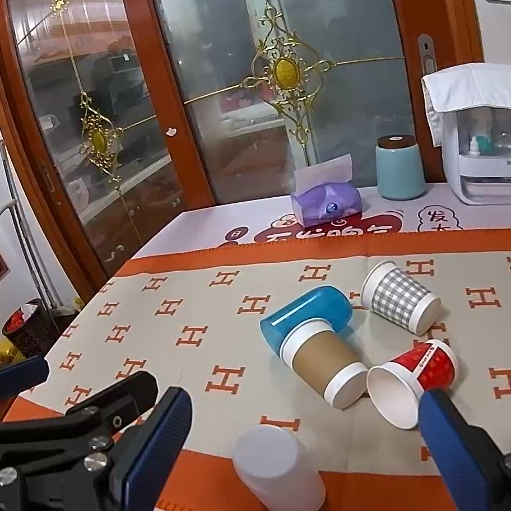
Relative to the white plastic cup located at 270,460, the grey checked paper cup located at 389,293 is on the right in the image.
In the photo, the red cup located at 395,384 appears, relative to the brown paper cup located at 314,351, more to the right.
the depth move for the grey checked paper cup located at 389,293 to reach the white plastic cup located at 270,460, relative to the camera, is closer
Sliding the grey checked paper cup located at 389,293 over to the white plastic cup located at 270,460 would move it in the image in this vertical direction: down.
